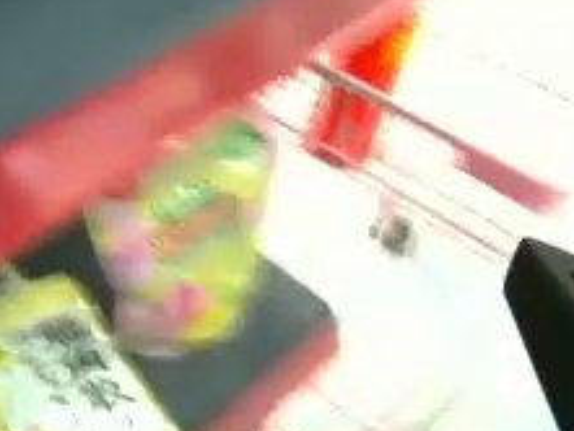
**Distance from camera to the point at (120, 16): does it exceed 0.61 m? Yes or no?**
no

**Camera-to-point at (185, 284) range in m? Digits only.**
0.696

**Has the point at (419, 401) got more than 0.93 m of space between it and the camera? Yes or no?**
yes

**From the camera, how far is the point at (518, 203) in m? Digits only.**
0.674

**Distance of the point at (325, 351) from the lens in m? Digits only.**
0.816

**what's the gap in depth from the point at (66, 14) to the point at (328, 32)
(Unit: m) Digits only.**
0.069

